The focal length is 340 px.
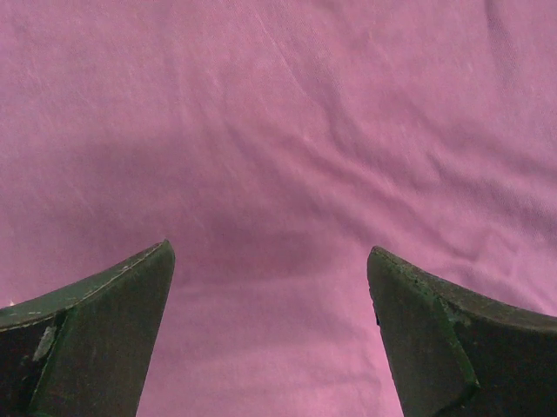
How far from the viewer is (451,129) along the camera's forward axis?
185 mm

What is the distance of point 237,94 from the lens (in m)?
0.181

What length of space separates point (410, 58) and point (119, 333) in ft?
0.604

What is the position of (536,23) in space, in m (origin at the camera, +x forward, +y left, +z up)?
(0.177, -0.138, 0.098)

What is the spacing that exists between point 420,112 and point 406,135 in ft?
0.047

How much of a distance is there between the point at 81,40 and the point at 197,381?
204 millimetres

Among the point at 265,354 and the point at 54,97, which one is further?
the point at 265,354

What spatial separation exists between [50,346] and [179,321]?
137mm

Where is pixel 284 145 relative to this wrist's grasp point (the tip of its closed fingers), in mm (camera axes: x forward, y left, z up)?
(36, -8, 54)

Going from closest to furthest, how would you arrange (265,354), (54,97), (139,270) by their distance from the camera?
(139,270)
(54,97)
(265,354)

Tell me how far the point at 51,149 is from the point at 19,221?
0.045 meters

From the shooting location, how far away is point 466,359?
73 mm

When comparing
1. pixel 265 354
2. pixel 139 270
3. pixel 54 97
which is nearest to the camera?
pixel 139 270

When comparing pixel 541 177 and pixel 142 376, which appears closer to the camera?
pixel 142 376

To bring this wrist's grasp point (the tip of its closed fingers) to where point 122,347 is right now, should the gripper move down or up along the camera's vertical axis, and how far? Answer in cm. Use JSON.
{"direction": "down", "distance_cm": 2.2}

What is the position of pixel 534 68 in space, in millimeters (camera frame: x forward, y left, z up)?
(180, -140, 76)

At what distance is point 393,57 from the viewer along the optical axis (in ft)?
0.587

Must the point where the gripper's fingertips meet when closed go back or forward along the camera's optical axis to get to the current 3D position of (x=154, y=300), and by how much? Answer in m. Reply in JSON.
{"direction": "back", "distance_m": 0.021}

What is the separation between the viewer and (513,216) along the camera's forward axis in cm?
19.3

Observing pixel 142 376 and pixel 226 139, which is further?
pixel 226 139

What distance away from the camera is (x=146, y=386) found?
0.681 feet

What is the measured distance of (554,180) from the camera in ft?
0.621

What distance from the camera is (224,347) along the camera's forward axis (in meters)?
0.204

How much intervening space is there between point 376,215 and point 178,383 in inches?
6.15

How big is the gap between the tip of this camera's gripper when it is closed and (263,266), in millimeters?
48

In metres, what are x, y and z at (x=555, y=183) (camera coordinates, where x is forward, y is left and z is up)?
(0.190, -0.160, 0.015)

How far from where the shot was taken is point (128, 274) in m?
0.106
